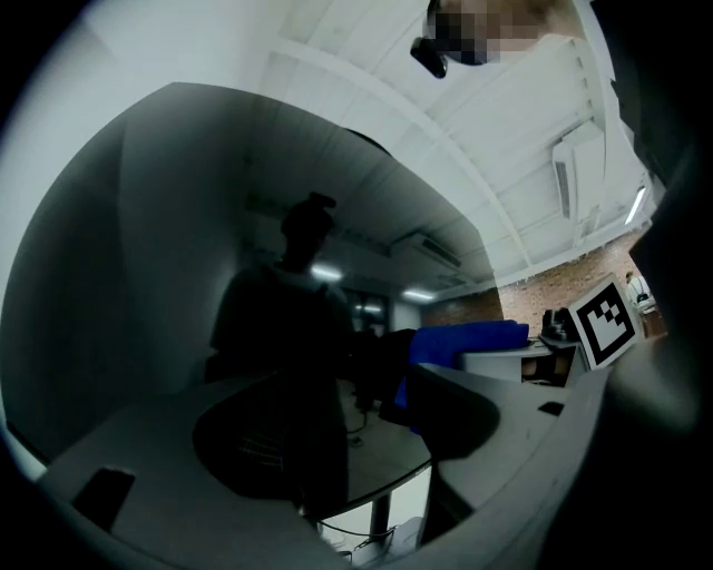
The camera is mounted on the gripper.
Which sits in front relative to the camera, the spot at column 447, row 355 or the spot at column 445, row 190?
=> spot at column 447, row 355
